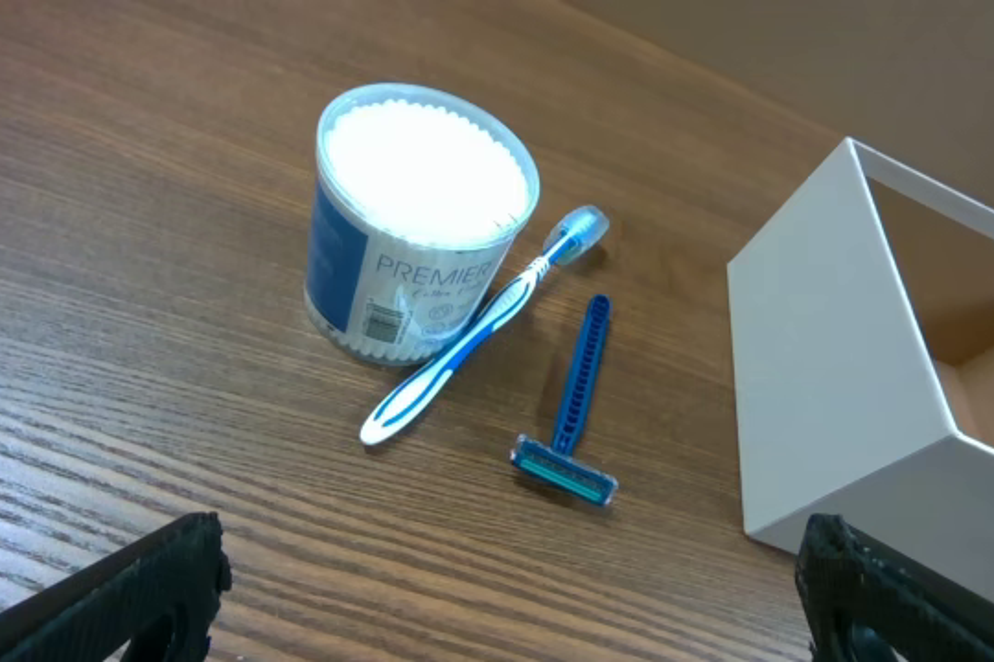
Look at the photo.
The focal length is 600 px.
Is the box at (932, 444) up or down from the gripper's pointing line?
Down
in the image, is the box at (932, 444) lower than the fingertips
No
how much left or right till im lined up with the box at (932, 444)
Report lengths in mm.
Right: 136 mm
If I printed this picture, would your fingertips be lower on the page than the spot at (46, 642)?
No
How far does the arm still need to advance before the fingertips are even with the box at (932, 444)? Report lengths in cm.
About 8.6 cm
